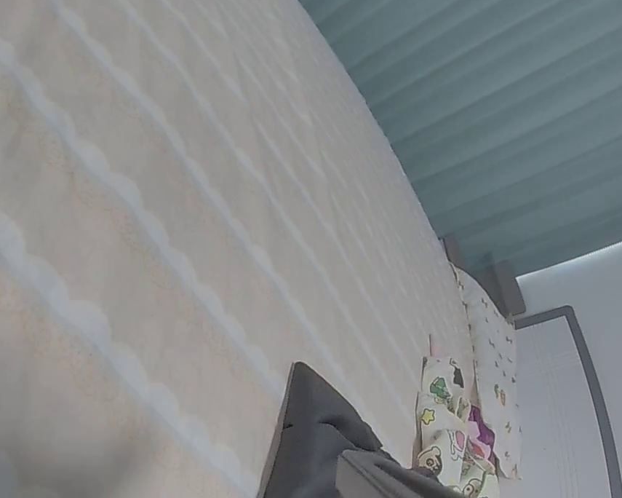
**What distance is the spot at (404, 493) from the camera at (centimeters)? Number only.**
7.3

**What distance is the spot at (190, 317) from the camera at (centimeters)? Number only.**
20.7

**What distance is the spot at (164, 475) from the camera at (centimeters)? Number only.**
15.2

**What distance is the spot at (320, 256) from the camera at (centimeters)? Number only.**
40.9

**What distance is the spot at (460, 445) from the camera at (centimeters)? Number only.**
51.1

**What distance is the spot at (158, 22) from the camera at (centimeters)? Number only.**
29.9

